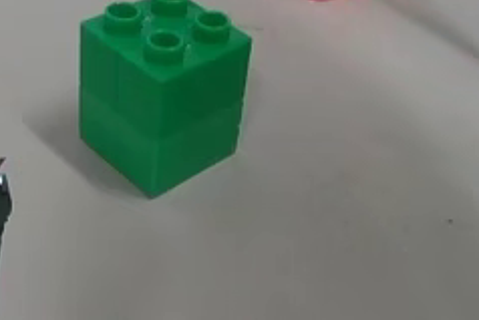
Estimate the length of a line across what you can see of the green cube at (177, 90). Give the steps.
True span ≈ 4.2 cm
Endpoints: (79, 90), (244, 90)
Apparent span = 244 − 79 = 165 px
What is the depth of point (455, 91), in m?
0.255
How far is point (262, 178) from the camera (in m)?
0.213
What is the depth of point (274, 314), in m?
0.177
